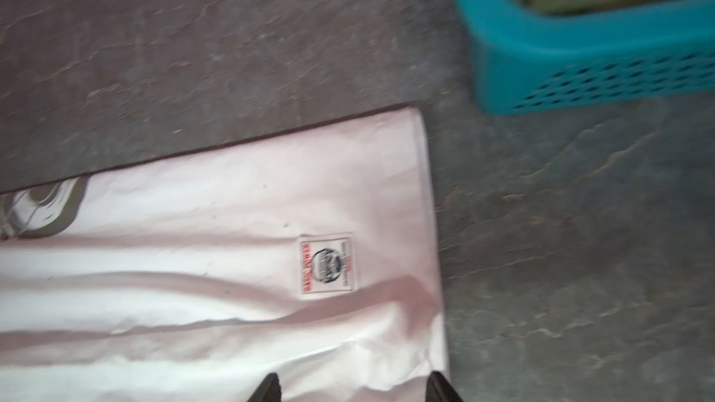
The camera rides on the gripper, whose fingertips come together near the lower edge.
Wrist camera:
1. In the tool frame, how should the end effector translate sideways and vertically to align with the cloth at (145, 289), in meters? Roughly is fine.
In the gripper frame, pointing the fingers straight at the cloth at (145, 289) calls for a shift of 0.15 m to the left and 0.04 m down.
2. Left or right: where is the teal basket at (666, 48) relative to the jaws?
To line up with the teal basket, the gripper must shift right.
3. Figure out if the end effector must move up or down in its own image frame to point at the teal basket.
In the wrist camera image, pointing straight at the teal basket requires the gripper to move up.
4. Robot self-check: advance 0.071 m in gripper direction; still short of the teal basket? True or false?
false
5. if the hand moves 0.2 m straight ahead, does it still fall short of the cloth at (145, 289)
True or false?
false
